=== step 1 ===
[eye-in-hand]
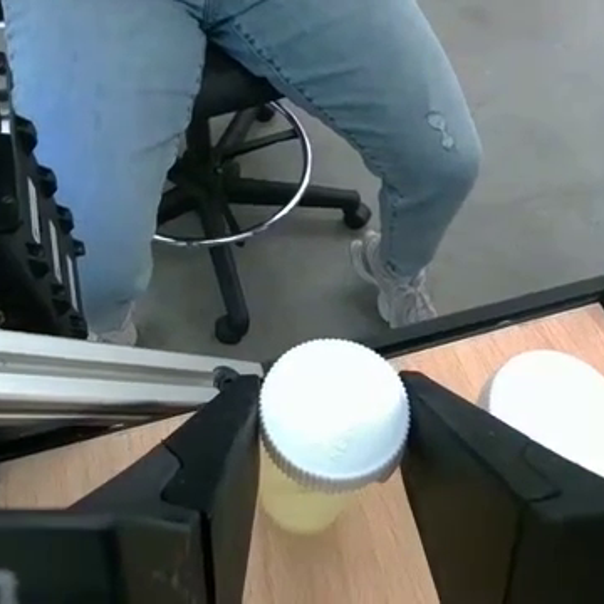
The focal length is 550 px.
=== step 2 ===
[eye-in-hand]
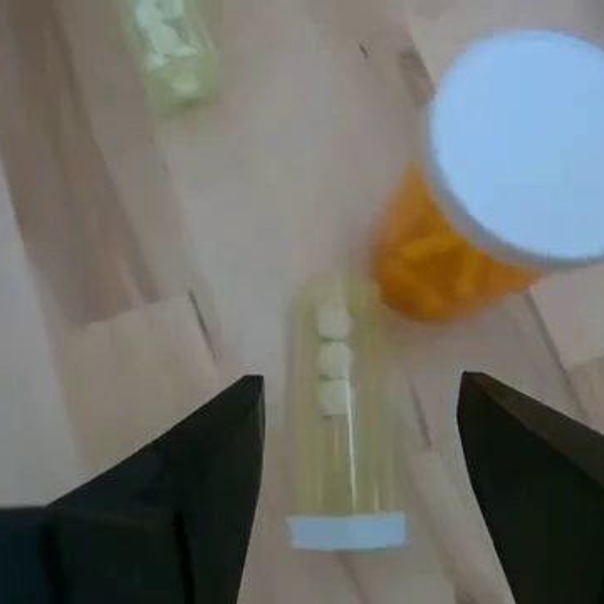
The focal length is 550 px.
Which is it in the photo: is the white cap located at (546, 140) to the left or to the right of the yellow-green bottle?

right

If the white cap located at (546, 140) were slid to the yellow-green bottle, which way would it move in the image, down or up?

up

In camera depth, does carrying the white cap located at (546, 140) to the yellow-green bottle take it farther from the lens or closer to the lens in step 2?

farther

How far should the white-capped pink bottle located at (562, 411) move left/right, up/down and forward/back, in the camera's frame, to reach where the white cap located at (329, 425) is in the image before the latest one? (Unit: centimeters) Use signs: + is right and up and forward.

-4.3, -0.1, -0.8

